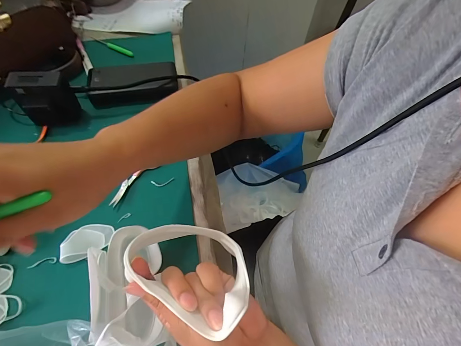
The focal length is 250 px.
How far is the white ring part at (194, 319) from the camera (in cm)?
22.9
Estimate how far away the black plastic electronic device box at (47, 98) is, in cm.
39.5
